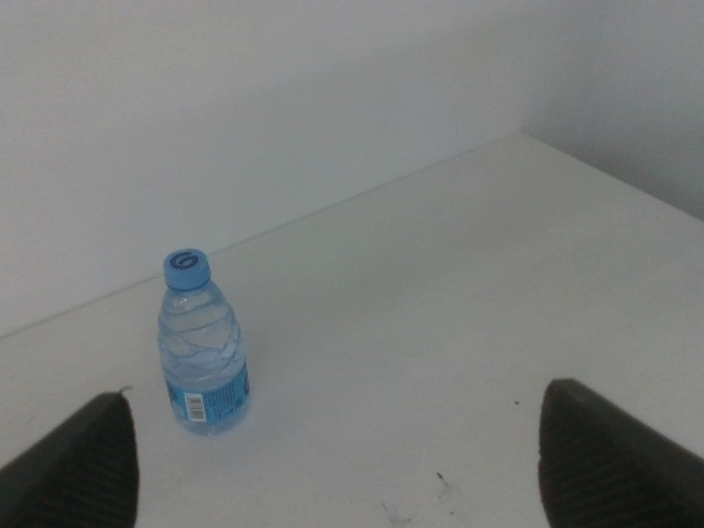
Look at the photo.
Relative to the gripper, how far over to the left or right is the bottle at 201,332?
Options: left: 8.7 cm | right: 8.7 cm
left: 8.7 cm
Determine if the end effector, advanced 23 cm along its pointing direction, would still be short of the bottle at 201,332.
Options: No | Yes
Yes
